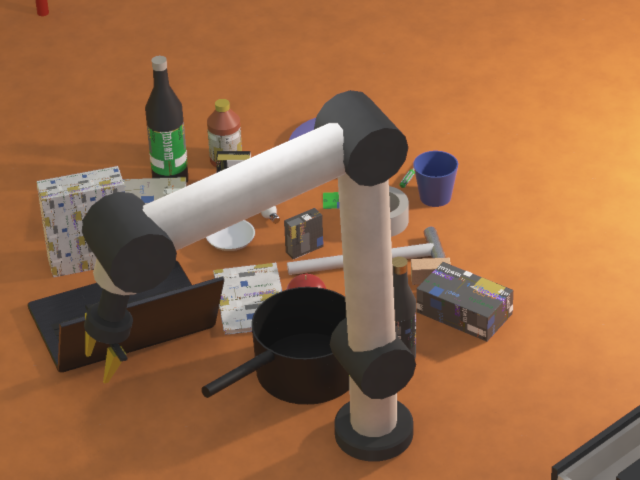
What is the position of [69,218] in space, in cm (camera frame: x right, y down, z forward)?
(-48.5, -4.2, 382.5)

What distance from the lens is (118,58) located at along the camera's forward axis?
4501 mm

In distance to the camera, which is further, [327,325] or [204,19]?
[204,19]

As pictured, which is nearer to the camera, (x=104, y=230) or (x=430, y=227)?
(x=104, y=230)

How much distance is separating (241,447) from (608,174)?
3.520 ft

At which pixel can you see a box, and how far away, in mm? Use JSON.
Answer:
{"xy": [69, 213], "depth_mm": 3817}

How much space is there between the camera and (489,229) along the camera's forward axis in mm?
3981

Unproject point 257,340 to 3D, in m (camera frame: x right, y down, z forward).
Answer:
(-0.113, 0.182, 3.570)

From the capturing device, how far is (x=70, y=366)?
3.677 m

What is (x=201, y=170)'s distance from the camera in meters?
4.162

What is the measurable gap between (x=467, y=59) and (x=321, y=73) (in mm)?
332

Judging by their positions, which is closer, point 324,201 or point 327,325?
point 327,325

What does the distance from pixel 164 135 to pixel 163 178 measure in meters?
0.108

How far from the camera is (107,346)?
12.015 feet

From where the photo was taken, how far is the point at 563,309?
3.785 meters

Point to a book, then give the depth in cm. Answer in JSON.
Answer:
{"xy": [245, 294], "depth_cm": 382.9}

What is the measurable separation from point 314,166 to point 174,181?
1.074 m

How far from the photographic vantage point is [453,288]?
12.296 ft

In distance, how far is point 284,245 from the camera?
396.0cm
